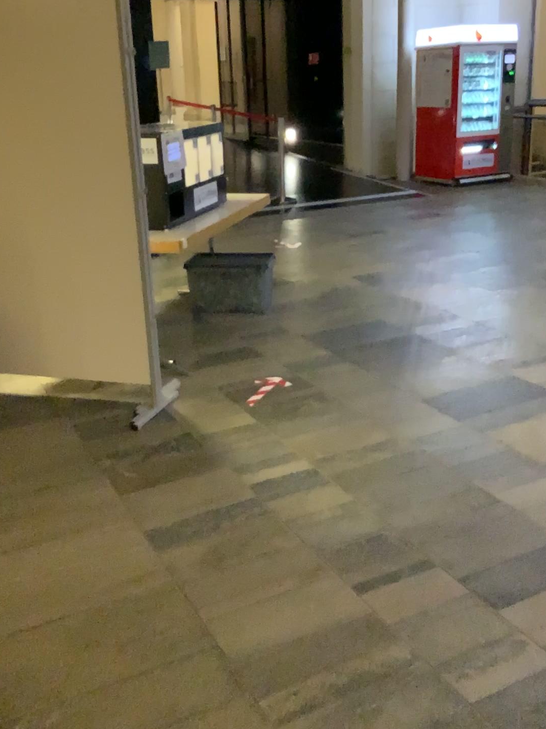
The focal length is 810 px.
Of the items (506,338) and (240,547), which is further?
(506,338)

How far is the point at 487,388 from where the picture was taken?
399 centimetres

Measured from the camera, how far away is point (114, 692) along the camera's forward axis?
217 centimetres

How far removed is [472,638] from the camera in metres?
2.29

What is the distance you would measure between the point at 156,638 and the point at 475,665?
0.88 metres

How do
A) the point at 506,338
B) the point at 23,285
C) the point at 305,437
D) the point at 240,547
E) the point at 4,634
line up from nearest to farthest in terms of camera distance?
the point at 4,634 < the point at 240,547 < the point at 305,437 < the point at 23,285 < the point at 506,338

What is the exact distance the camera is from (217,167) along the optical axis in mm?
4845

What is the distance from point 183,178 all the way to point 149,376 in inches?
53.8

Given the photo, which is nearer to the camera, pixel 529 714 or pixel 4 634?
pixel 529 714

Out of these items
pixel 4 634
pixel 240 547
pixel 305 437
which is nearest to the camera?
pixel 4 634

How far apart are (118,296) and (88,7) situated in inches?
49.5

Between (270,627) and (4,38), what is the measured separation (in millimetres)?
2745

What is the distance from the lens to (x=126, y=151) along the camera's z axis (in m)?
3.51

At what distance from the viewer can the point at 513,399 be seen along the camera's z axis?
3849mm

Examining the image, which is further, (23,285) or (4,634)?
(23,285)

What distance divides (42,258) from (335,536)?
1.98m

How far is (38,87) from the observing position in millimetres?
3548

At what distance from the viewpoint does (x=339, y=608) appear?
2447 mm

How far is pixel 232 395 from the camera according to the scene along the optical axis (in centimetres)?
405

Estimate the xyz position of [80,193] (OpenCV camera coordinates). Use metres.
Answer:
(-0.87, -0.77, 3.65)

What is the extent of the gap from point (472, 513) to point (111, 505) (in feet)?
4.33

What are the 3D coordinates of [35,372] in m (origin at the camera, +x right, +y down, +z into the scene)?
(-1.19, 0.04, 4.09)

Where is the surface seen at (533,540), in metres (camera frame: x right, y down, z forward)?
(0.86, 0.58, 2.73)
